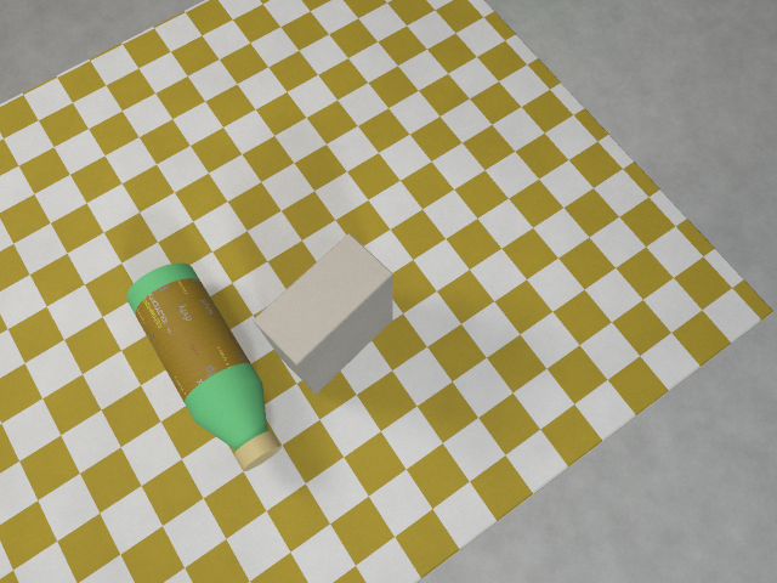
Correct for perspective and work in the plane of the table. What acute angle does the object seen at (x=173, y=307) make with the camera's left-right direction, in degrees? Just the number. 56
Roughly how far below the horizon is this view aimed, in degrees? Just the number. 71
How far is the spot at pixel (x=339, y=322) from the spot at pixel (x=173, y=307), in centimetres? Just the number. 13.6
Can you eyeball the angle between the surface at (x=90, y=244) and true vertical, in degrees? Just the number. 90
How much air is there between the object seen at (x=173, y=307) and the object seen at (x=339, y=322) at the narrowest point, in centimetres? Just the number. 2.0
